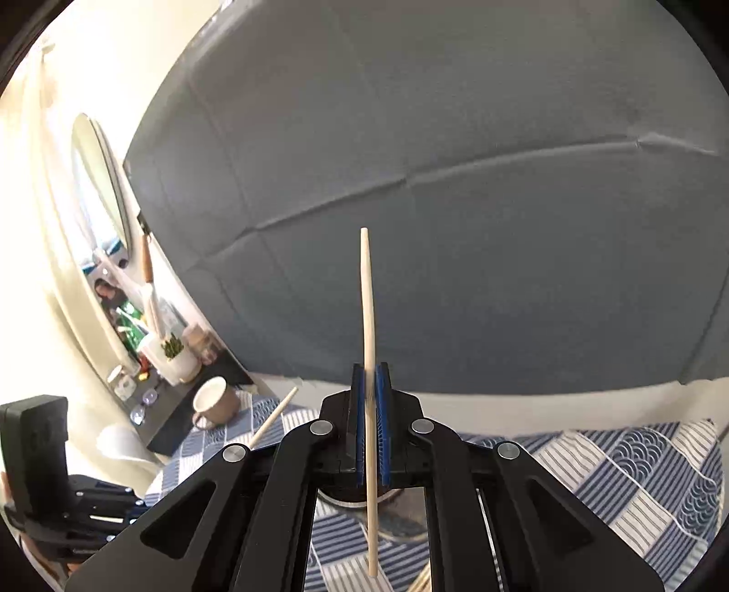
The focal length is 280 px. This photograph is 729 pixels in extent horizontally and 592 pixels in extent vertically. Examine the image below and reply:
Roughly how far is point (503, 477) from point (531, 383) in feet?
1.040

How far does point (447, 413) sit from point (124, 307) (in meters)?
1.228

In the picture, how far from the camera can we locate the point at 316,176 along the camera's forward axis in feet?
0.841

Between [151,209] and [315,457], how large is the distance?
0.613 meters

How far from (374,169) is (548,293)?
19.8 cm

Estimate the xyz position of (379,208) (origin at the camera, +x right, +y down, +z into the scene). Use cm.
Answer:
(1.4, -8.8, 25.2)

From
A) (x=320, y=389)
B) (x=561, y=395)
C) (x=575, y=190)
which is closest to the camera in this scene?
(x=575, y=190)

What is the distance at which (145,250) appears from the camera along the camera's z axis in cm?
50.8

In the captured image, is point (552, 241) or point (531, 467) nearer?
point (531, 467)

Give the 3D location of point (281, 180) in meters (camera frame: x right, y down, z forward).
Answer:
(-0.089, -0.133, 0.275)

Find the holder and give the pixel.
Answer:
(365,499)

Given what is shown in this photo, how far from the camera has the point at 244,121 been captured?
9.64 inches

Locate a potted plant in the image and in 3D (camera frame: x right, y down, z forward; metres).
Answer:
(171, 360), at (-0.486, 0.145, 0.579)

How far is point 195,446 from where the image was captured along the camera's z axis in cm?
48.8

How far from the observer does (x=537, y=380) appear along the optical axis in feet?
0.981

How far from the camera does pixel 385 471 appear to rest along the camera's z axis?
0.066 metres

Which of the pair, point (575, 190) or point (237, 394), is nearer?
point (575, 190)

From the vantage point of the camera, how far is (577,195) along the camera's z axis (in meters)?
0.162

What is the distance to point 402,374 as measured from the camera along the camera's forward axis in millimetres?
401
